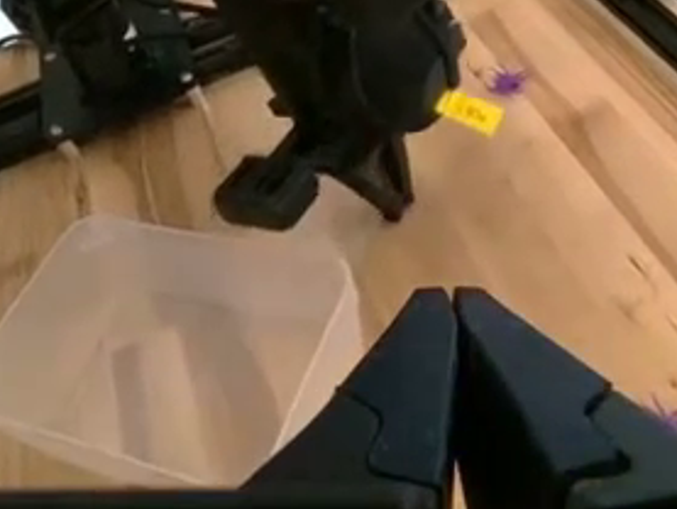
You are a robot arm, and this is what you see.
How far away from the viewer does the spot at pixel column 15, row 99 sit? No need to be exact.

66 cm

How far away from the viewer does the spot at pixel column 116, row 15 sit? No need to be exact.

59 cm

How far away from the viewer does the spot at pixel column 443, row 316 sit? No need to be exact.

9 cm

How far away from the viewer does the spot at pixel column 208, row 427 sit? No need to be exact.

44 cm

